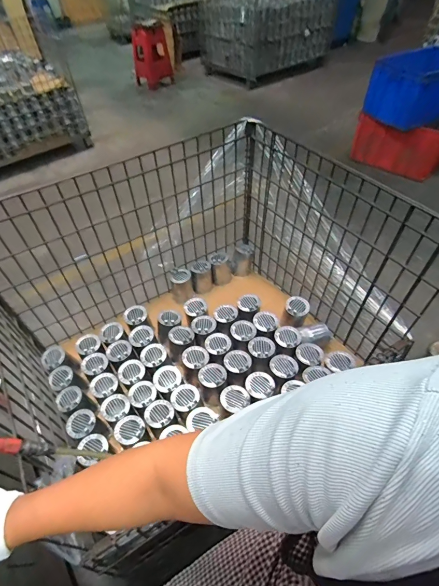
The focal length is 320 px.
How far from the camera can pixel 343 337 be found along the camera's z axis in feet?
3.88

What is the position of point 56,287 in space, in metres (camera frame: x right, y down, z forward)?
(-0.564, -0.012, 1.083)

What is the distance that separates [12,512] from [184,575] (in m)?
0.27

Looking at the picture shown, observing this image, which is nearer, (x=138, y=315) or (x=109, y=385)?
(x=109, y=385)

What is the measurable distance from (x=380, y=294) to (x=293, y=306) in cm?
28.6

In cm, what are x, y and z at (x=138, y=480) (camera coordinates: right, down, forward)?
(-8.0, 18.4, 28.2)

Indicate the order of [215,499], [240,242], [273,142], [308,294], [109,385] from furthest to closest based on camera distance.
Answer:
[240,242], [308,294], [273,142], [109,385], [215,499]

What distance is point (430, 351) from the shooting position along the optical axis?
55.20 inches

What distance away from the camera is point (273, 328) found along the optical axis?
1.09 meters

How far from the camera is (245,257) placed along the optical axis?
4.713ft

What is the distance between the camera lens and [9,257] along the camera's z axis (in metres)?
0.94

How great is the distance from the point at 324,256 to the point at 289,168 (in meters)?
0.30

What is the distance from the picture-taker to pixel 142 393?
3.074ft

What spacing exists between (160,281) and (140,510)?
1083mm

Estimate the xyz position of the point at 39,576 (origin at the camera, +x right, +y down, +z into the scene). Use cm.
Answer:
(-45.8, 72.0, 68.1)

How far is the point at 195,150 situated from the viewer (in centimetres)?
108.8

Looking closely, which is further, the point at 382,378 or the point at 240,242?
the point at 240,242

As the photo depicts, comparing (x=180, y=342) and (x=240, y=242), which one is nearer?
(x=180, y=342)

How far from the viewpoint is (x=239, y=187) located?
4.208 feet

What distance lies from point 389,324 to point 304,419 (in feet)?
3.06

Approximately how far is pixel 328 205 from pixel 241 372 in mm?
569

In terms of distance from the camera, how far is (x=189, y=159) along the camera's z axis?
3.585 feet

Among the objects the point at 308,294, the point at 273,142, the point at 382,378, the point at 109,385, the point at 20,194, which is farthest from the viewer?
the point at 308,294
